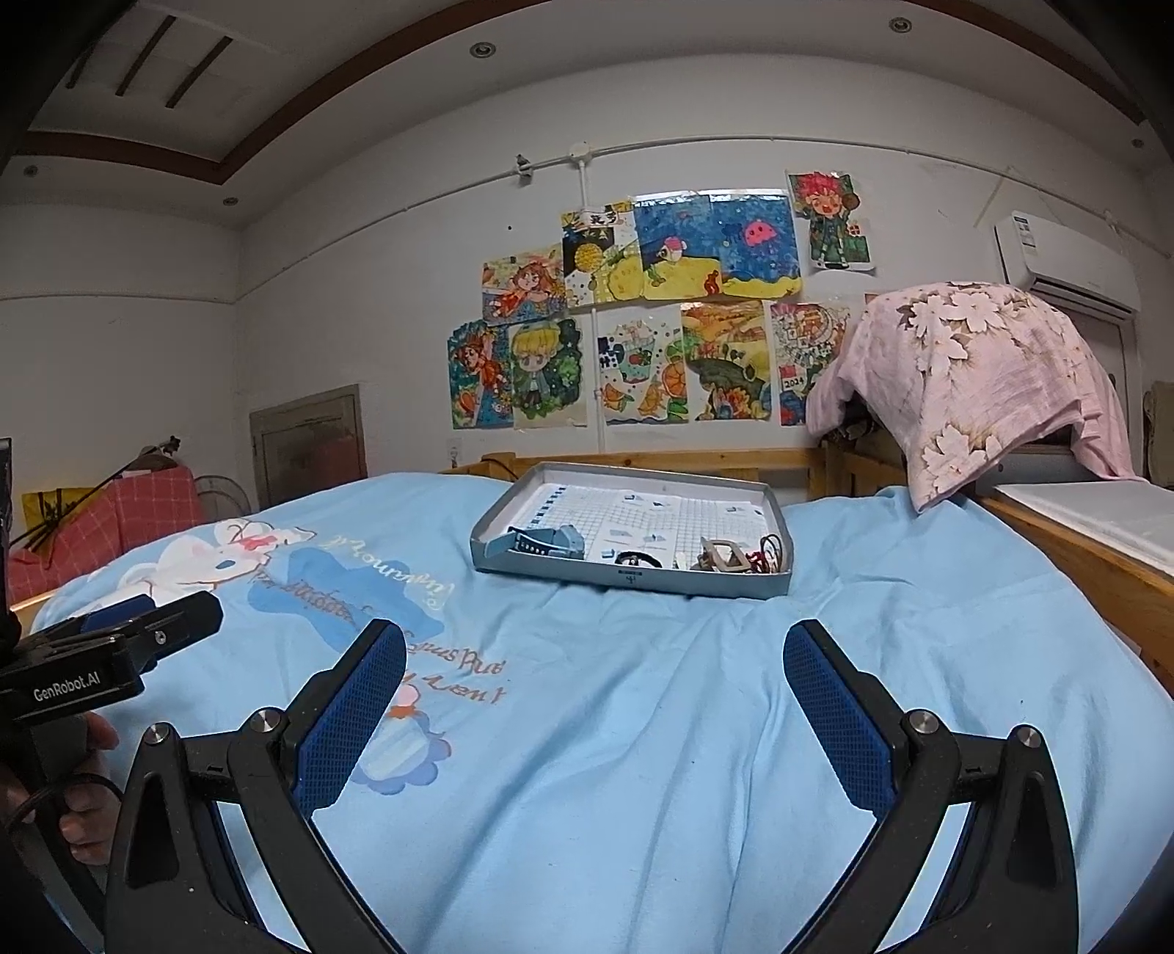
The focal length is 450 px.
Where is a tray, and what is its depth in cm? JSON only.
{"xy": [523, 498], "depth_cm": 64.2}
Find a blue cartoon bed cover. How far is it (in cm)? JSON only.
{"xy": [585, 770], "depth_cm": 20.8}
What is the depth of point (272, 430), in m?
1.90
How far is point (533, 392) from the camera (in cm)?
146.2
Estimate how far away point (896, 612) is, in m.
0.28
